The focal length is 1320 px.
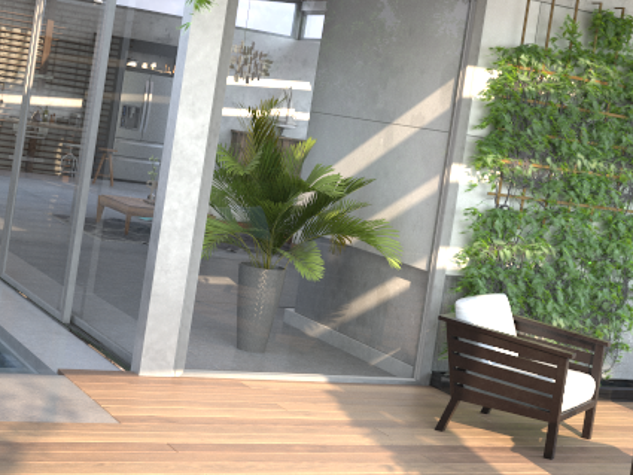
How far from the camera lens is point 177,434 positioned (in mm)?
6672

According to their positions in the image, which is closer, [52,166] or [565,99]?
[565,99]

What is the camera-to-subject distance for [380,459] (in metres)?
6.74

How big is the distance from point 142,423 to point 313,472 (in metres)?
1.00

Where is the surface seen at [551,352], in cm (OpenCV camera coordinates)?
(128, 62, 720)

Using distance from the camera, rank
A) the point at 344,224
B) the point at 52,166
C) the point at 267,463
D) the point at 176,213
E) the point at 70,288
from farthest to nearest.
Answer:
the point at 52,166 → the point at 70,288 → the point at 344,224 → the point at 176,213 → the point at 267,463

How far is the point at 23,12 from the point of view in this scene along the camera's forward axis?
11.1 meters

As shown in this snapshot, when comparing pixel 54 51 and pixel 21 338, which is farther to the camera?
pixel 54 51

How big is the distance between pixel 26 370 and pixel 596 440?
3419 millimetres

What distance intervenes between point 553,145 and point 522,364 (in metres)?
2.09

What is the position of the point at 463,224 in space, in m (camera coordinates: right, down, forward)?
(0.98, -0.09, 8.79)

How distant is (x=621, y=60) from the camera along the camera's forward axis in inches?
354

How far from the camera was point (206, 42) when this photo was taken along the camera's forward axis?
7.74 meters

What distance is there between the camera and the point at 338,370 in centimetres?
854

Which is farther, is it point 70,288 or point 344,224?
point 70,288

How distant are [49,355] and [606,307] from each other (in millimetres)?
3743

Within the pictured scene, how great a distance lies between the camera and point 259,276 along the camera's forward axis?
819 centimetres

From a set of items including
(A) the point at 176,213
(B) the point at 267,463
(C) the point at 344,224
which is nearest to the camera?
(B) the point at 267,463

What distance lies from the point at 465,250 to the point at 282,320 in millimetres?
1308

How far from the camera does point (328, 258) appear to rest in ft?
27.5

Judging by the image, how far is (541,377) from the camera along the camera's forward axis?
741 centimetres

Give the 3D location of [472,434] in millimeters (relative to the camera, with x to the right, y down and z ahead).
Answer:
(895, 1119, 7589)

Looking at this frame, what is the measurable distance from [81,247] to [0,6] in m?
3.45
